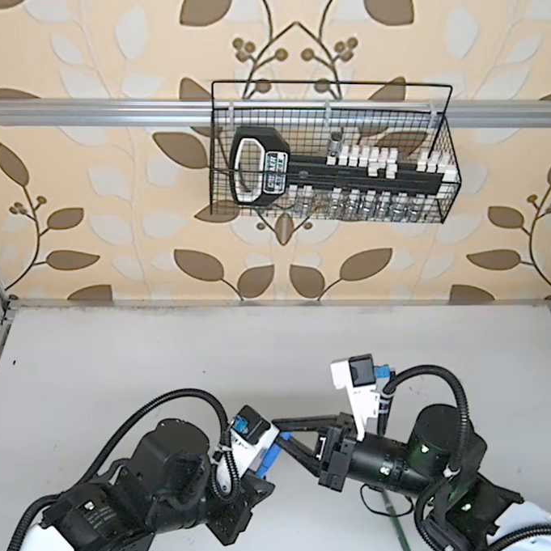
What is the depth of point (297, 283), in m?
1.22
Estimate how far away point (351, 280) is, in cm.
121.6
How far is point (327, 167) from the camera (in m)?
0.84
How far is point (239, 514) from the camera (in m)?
0.64
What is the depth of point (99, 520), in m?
0.53
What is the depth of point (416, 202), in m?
0.88
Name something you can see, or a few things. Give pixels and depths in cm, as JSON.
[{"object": "black tool with white bits", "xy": [370, 164], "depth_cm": 83.2}, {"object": "aluminium frame back bar", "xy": [398, 112], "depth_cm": 91.5}]
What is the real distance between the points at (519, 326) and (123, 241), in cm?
80.1
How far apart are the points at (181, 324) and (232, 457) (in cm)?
63.6
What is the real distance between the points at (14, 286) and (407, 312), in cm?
81.5
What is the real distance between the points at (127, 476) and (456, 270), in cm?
87.0
